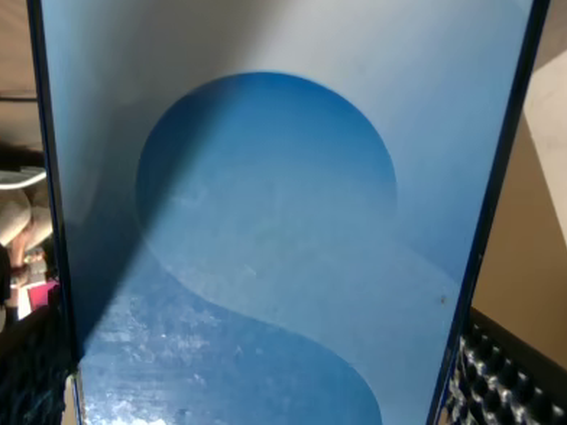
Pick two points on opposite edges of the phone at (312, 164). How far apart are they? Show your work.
Actual size ≈ 7.5 cm
Opposite edges: (47, 164), (505, 164)
Size in pixels = 505 − 47 = 458 px
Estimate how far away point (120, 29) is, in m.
0.070
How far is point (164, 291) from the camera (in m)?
0.086
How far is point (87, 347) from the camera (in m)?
0.091
